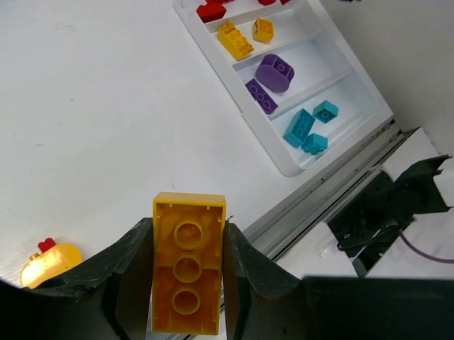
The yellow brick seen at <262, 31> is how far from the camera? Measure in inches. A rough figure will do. Approx. 22 in
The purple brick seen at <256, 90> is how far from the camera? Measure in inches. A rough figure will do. Approx. 20 in
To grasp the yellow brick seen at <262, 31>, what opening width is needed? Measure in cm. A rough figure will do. Approx. 4 cm
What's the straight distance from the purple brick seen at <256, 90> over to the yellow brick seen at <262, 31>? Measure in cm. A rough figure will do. Approx. 13 cm
